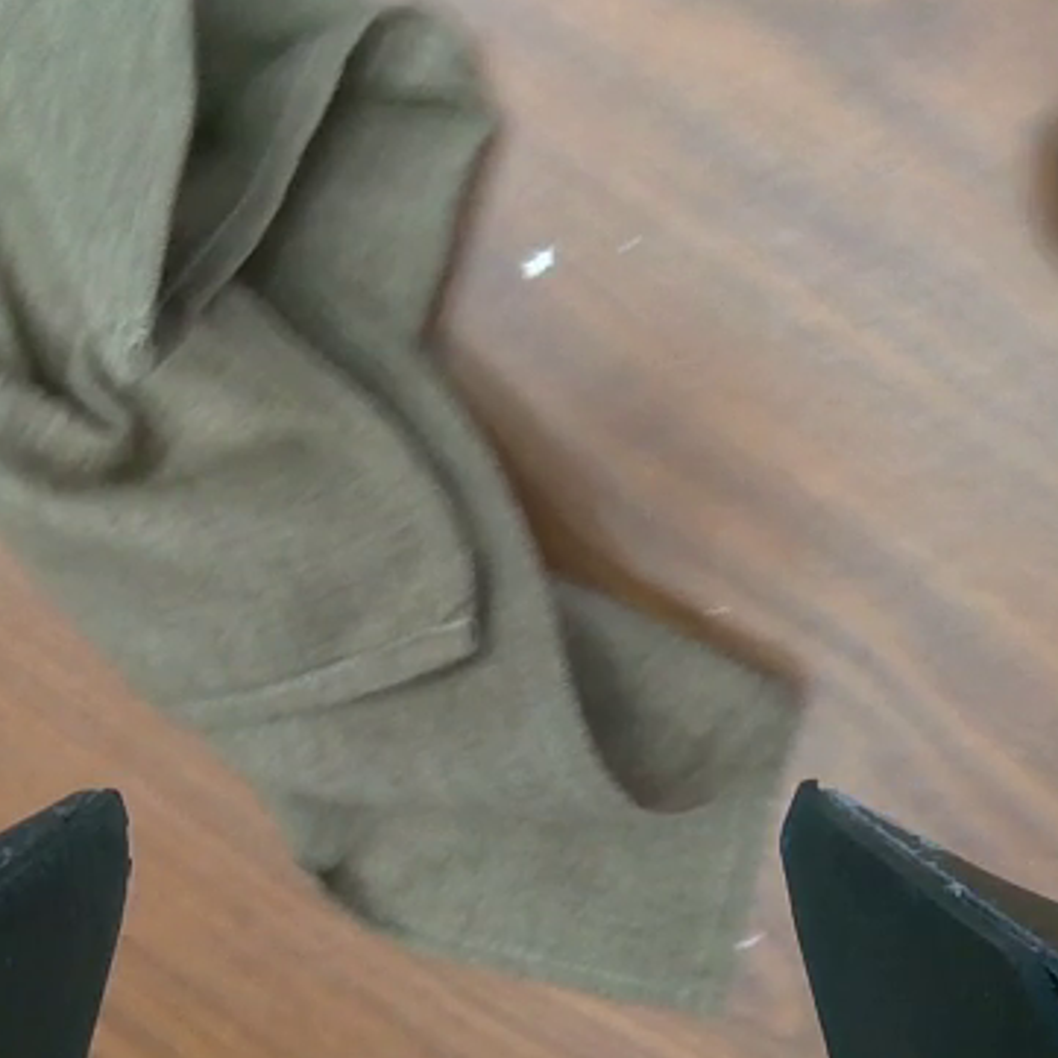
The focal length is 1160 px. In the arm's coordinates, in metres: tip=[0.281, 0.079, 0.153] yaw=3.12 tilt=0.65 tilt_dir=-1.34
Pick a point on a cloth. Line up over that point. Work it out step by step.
Cloth: at (136, 191)
Where the gripper would land: (553, 627)
Gap right in the picture ≈ -0.084 m
Gap up in the picture ≈ 0.090 m
Picture right, in the arm's axes = (cos(yaw), sin(yaw)) = (cos(3.12), sin(3.12)) = (-1.000, 0.022)
Picture up, in the arm's axes = (-sin(yaw), cos(yaw)) = (-0.022, -1.000)
Move = gap right × picture right + gap up × picture up = -0.084 × (-1.000, 0.022) + 0.090 × (-0.022, -1.000) = (0.082, -0.092) m
Goal = tip + move = (0.281, 0.079) + (0.082, -0.092) = (0.363, -0.013) m
Distance to move = √(0.082² + (-0.092)²) = 0.123 m
Already lined up (within 0.02 m)? 0.123 ≥ 0.02, so no
